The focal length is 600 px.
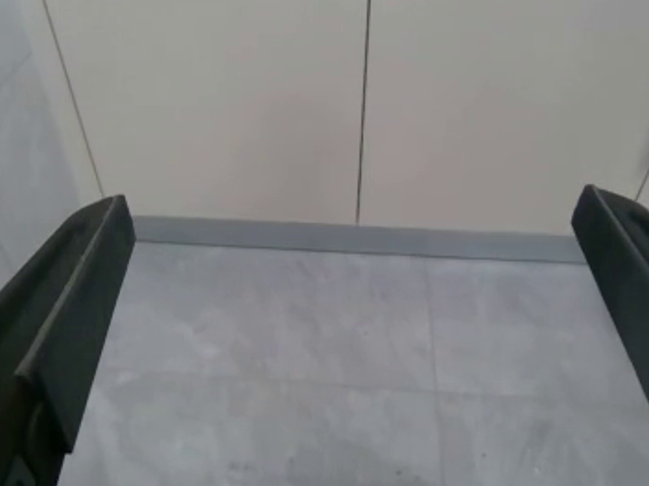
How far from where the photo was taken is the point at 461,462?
2.526 feet

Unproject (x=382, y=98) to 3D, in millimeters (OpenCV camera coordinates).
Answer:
(76, -193, 796)

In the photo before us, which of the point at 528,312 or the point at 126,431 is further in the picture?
the point at 528,312

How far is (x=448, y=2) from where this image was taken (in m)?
0.701

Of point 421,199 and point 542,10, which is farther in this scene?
point 421,199

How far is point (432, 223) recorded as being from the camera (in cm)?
94.8

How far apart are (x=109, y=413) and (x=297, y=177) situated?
425 mm

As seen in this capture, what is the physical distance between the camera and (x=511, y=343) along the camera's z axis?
36.27 inches

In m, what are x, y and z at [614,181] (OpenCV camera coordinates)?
(0.417, -0.089, 0.866)

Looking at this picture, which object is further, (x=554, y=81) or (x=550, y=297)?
(x=550, y=297)

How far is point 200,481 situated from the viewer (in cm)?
74.1

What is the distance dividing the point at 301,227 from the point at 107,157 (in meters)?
0.336

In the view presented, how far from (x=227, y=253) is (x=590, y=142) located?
61.1 centimetres

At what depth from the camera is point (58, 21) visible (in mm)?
736

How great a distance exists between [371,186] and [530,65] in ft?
0.915

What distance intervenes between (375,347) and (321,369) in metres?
0.093

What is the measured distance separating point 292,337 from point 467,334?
0.272 metres

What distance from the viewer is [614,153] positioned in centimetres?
83.5

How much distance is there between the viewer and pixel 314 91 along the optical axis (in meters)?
0.793

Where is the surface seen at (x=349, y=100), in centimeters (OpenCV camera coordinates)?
(3.2, -19.1, 79.9)

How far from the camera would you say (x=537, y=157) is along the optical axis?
2.779ft
